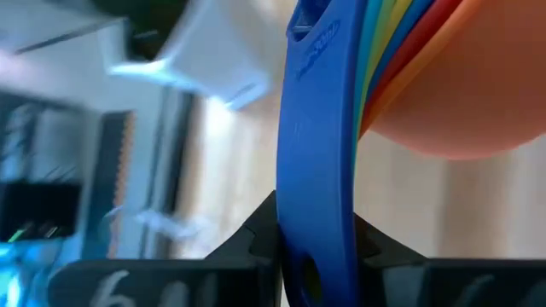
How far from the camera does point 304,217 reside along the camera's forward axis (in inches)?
2.64

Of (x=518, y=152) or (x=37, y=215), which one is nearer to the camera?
(x=518, y=152)

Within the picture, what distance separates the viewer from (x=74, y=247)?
7.576 feet

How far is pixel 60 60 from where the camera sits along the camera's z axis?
2.859m

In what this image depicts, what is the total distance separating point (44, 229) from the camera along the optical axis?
223.6cm

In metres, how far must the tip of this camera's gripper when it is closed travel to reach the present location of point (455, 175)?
0.180

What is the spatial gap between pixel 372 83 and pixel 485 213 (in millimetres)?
207

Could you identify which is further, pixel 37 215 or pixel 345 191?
pixel 37 215

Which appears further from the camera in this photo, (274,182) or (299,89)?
(274,182)

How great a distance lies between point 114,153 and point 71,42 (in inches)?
61.75

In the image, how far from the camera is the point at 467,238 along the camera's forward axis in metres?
0.216

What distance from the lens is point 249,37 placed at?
0.868ft

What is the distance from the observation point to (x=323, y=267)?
2.37 inches

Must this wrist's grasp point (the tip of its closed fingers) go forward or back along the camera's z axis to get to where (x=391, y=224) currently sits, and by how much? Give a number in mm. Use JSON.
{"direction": "forward", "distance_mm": 138}

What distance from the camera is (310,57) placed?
0.070 meters

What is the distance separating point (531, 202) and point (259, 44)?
26.6cm

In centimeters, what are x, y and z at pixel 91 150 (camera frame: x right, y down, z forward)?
(-157.1, -4.7, 235.2)

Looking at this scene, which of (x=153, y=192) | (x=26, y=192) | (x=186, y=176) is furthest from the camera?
(x=26, y=192)

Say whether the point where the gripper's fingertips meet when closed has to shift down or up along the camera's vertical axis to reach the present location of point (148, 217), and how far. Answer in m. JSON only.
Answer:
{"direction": "down", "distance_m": 0.078}

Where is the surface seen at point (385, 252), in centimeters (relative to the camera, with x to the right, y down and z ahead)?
(2.4, 2.1, 6.0)

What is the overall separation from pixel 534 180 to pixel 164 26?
0.316 meters

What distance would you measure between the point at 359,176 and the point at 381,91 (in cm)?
20.5

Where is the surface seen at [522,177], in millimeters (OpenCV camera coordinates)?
(183, 16, 202)

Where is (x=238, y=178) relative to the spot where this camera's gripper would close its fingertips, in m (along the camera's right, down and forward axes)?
(-0.056, 0.010, 0.241)

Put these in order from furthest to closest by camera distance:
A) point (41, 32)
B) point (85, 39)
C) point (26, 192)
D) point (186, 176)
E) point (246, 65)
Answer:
point (41, 32) > point (85, 39) > point (26, 192) > point (186, 176) > point (246, 65)

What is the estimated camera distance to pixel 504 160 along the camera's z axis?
0.684 ft

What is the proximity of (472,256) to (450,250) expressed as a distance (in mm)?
14
